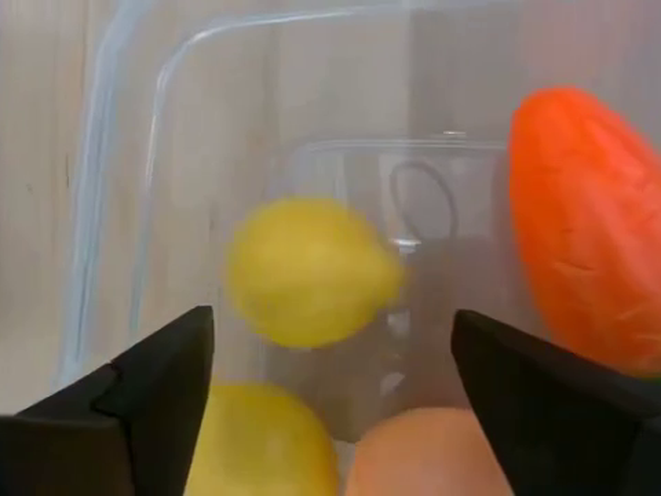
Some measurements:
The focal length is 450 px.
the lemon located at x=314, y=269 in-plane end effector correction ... Left: 2 mm, up: 9 mm.
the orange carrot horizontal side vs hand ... Right.
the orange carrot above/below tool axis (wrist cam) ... Up: 23 mm.
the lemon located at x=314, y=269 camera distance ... 122 mm.
